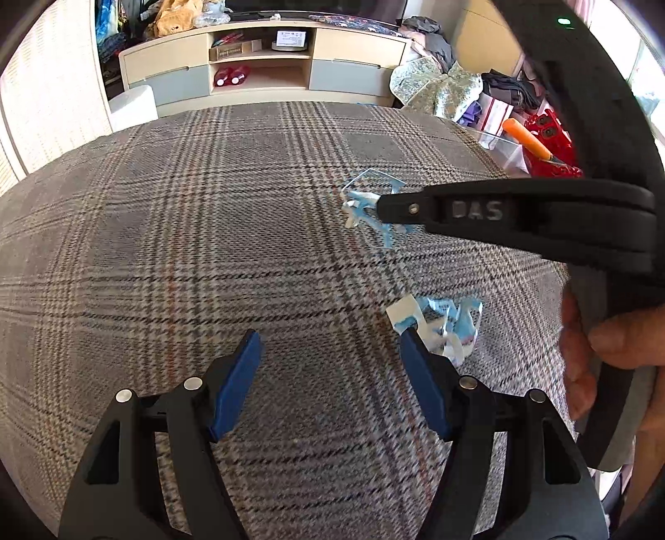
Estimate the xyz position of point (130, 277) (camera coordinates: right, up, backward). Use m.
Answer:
(-0.137, -0.006, -0.133)

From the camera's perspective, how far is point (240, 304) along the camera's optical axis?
13.9 centimetres

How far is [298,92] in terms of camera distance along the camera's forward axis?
1088 mm

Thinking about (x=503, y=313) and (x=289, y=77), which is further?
(x=289, y=77)

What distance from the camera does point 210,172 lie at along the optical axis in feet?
0.640

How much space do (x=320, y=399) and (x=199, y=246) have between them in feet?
0.402

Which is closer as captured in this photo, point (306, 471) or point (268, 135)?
point (306, 471)

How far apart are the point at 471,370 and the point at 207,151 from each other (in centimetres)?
28.7

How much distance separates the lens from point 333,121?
0.271 metres

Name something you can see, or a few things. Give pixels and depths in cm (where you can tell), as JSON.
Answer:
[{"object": "long low cream-and-grey cabinet", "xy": [266, 71], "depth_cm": 116.6}, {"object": "crumpled blue-and-white plastic wrapper", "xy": [449, 328], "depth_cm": 12.0}, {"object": "red plastic basket", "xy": [548, 146]}, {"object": "bench", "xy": [166, 233], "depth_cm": 15.6}]

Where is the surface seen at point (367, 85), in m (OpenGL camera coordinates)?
(0.182, 0.977, -1.113)

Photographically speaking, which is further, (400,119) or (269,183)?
(400,119)

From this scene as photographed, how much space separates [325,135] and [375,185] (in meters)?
0.091

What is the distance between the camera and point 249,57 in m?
0.891

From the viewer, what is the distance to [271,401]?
114 mm

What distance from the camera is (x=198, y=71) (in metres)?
0.833

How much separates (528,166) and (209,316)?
1.563 feet

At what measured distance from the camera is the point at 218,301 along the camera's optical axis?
0.451 feet
